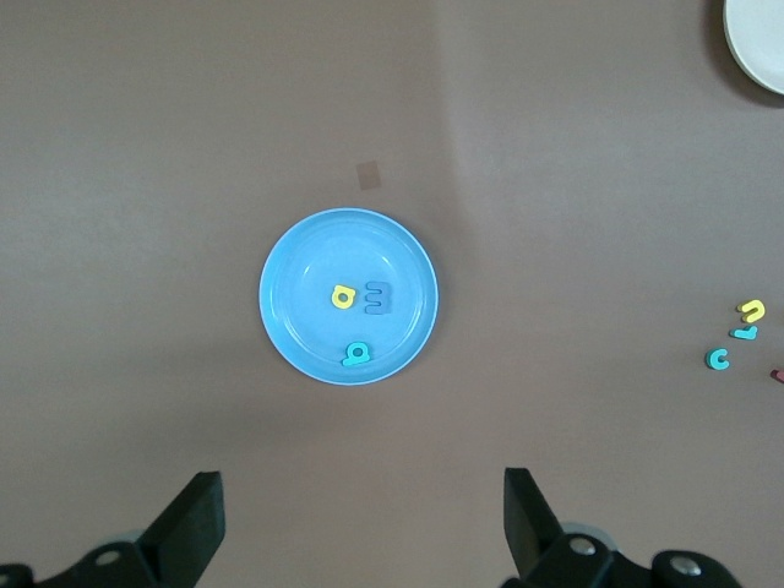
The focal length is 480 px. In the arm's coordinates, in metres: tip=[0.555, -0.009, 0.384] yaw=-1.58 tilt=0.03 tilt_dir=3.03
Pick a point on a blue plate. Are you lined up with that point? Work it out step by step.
Blue plate: at (349, 288)
Spot straight below the gripper: (388, 315)
Gap right in the image ≈ -0.042 m
Gap up in the image ≈ 0.033 m
Image right, in the arm's axes = (cos(yaw), sin(yaw)) = (cos(-1.58), sin(-1.58)) = (-0.009, -1.000)
Image up, in the arm's axes = (-sin(yaw), cos(yaw)) = (1.000, -0.009)
Move = gap right × image right + gap up × image up = -0.042 × (-0.009, -1.000) + 0.033 × (1.000, -0.009) = (0.033, 0.042) m
Target = tip + move = (0.555, -0.009) + (0.033, 0.042) = (0.588, 0.033) m
Distance to move = √(0.033² + 0.042²) = 0.053 m
Lined up (within 0.02 m)? 0.053 ≥ 0.02, so no
